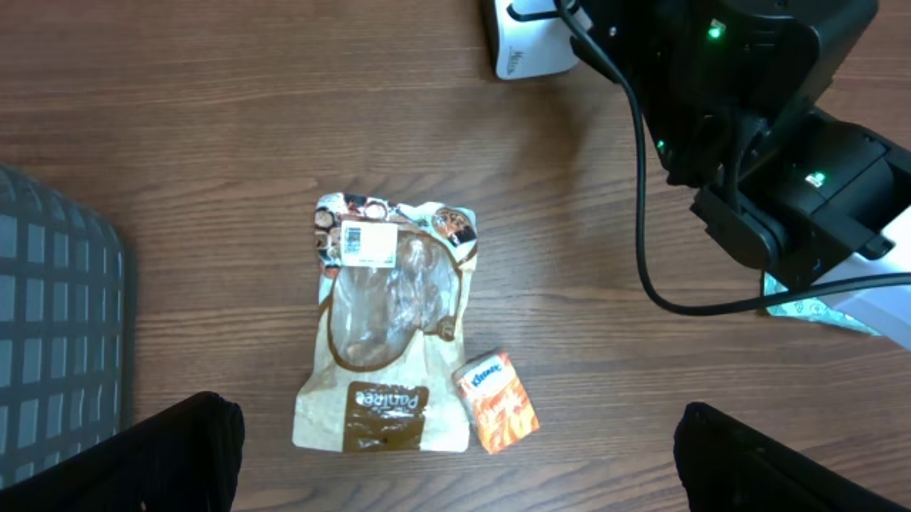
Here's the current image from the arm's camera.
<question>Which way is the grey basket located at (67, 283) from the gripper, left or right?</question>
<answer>left</answer>
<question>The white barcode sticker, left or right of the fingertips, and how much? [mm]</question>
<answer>80 left</answer>
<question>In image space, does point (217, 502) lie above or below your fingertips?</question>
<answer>below</answer>
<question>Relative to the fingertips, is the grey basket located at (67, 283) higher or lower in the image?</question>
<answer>higher</answer>
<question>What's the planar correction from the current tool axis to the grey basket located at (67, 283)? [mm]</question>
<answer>266 left; 81 down</answer>
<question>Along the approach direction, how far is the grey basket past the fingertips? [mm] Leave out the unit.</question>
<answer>200</answer>
